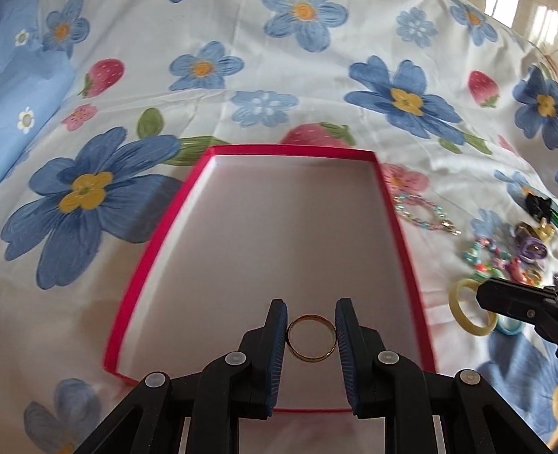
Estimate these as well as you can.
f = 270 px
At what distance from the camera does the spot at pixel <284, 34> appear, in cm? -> 43.5 cm.
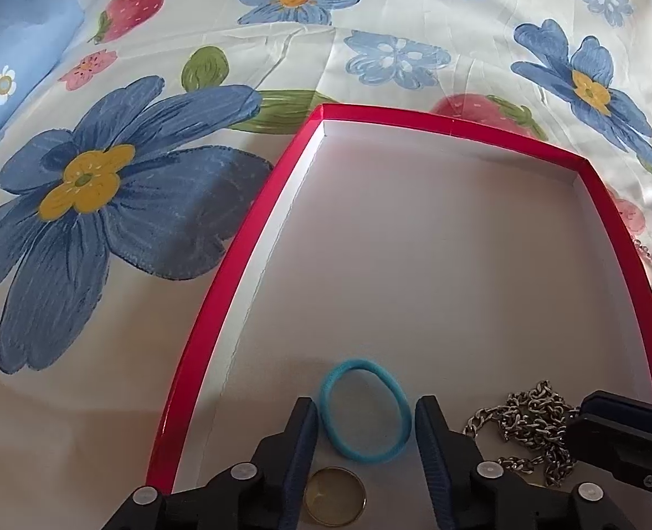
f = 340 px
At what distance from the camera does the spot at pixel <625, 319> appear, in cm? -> 13.5 cm.
